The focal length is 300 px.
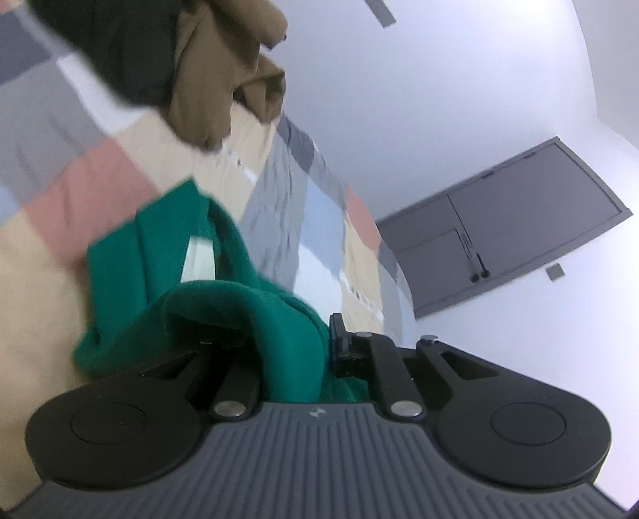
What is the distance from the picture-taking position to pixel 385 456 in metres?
0.050

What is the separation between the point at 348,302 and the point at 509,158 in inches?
83.41

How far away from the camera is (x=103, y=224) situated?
273 millimetres

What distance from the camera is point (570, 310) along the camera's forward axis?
1.150 m

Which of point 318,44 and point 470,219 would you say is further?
point 470,219

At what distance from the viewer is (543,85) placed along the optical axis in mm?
1451

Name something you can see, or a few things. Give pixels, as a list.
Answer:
- green garment [248,311]

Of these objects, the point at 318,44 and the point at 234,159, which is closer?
the point at 234,159

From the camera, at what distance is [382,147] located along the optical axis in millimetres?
1931

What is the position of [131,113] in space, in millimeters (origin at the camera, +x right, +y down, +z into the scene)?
(-287, -214, 347)

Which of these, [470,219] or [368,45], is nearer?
[368,45]

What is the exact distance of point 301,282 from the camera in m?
0.567

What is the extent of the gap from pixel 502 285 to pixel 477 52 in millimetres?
1466

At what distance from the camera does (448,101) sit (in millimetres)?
1655

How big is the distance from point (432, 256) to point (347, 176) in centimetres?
82.1

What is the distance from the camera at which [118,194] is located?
304 millimetres

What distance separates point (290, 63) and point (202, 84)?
1342 mm

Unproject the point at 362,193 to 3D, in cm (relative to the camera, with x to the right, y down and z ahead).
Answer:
(31.2, -45.8, 221.1)
